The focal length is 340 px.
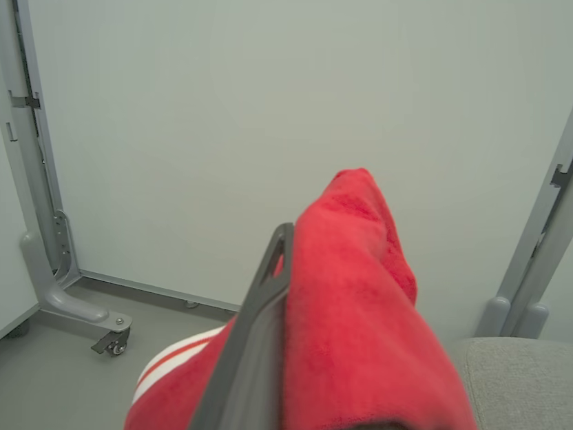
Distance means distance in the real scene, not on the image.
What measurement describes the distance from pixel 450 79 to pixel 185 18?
44.9 centimetres

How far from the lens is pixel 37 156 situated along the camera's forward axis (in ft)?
2.330

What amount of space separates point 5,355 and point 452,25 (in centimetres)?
104.9

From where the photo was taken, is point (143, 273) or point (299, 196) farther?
point (143, 273)

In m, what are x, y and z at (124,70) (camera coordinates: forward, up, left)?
(0.620, 0.271, 0.303)

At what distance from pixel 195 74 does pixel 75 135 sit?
12.31 inches

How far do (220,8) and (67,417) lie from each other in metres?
0.765

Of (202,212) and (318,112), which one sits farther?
(202,212)

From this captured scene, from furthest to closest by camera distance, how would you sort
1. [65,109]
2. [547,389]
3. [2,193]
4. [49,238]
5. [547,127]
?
[49,238] → [65,109] → [2,193] → [547,127] → [547,389]

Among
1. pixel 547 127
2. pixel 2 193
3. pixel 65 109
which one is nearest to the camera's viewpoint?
pixel 547 127

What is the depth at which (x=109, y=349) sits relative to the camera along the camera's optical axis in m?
0.704

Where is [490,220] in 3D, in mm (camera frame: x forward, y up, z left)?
(590, -9, -359)

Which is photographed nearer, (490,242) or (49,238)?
(490,242)

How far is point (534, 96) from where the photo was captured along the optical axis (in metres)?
0.505

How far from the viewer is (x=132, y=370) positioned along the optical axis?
2.302 ft

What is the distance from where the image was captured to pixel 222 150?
0.646 metres

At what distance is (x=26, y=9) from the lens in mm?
605

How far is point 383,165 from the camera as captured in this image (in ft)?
1.946

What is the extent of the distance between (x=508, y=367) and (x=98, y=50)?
2.612 feet

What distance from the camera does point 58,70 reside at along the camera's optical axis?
0.647m

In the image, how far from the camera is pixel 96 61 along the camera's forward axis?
0.624 metres

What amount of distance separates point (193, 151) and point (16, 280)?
441 millimetres

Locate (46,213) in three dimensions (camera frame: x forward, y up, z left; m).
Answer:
(0.765, 0.002, 0.552)
